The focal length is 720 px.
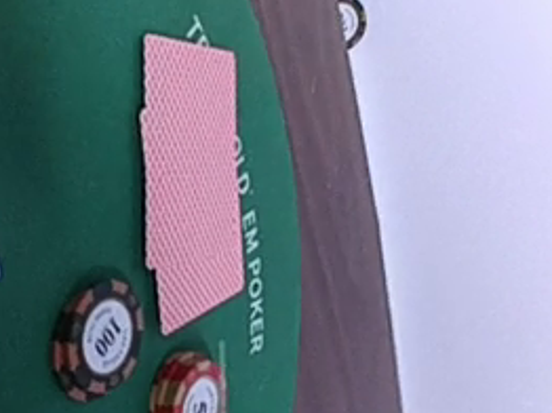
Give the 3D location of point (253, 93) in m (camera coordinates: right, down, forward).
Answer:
(-0.010, -0.053, 0.334)

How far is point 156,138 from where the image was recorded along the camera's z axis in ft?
0.873

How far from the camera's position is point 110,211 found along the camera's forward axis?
0.248 metres

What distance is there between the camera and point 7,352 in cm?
20.8

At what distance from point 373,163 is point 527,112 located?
0.403 feet

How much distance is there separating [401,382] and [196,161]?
41.9 centimetres

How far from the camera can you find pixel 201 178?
0.955ft

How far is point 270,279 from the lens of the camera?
1.181 feet

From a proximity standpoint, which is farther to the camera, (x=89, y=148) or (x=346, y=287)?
(x=346, y=287)

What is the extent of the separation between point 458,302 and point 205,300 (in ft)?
1.040

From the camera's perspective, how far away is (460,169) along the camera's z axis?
1.632 feet

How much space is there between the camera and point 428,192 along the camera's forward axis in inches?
20.42

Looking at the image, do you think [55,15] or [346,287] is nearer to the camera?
[55,15]

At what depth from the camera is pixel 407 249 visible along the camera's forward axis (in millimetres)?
555

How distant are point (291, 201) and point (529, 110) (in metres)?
0.185

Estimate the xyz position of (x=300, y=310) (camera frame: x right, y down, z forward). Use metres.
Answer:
(0.014, 0.058, 0.395)

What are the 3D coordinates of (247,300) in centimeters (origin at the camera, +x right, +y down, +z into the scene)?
(-1.4, 4.5, 34.1)

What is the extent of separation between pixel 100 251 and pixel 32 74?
0.068m

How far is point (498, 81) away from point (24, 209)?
0.334 m

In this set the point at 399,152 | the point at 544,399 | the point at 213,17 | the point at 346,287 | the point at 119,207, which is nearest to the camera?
the point at 119,207

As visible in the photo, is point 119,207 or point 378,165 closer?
point 119,207

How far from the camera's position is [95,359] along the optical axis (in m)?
0.235

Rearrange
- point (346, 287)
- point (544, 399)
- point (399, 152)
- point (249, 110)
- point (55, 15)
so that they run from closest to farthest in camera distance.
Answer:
point (55, 15) → point (249, 110) → point (346, 287) → point (399, 152) → point (544, 399)
